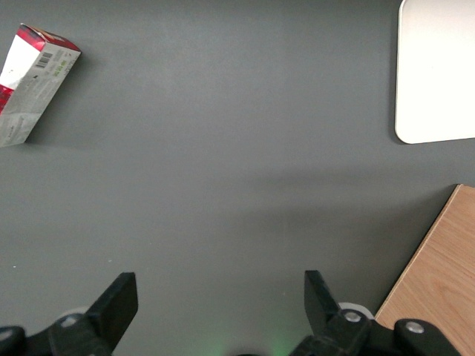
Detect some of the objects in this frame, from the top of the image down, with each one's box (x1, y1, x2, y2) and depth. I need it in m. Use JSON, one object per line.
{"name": "white rectangular tray", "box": [396, 0, 475, 144], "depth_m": 0.534}
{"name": "red and white box", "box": [0, 24, 81, 147], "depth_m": 0.436}
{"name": "brown wooden board", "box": [376, 185, 475, 356], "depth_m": 0.540}

